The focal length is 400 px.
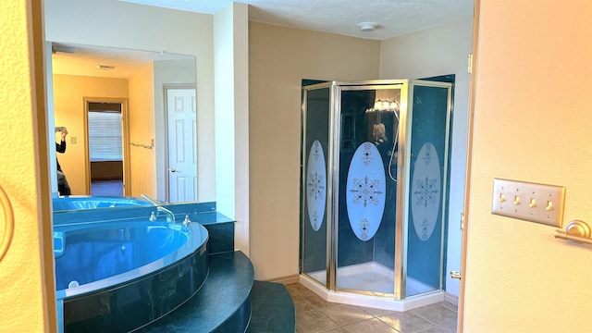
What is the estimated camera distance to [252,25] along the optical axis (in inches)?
132

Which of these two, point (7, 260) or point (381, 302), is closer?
point (7, 260)

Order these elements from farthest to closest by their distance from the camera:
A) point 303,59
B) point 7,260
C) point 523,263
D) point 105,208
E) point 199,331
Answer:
point 303,59 → point 105,208 → point 199,331 → point 523,263 → point 7,260

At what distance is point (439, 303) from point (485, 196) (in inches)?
93.6

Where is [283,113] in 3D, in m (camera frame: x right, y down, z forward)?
(-0.11, -0.48, 3.58)

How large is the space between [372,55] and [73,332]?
3418mm

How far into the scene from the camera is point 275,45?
348 cm

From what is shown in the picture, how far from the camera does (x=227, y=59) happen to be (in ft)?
9.96

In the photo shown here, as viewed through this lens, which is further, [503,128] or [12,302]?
[503,128]

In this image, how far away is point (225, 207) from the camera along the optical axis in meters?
3.25

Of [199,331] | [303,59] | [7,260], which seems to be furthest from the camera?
[303,59]

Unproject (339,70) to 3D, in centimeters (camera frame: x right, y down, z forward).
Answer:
(42, -93, 383)

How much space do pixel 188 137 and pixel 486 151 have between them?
2.51 m

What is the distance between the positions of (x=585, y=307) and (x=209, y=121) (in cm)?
279

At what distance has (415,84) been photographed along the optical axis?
3.24 m

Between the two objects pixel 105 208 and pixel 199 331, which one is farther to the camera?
pixel 105 208

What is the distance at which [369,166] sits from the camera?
359 centimetres

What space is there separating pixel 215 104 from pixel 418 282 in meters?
2.32

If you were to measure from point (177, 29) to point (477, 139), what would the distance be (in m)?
2.54

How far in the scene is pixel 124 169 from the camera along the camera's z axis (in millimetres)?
3234

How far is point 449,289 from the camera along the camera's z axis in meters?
3.38

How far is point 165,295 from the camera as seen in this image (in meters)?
2.15

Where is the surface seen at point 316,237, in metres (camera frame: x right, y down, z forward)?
(0.20, 0.67, 3.75)
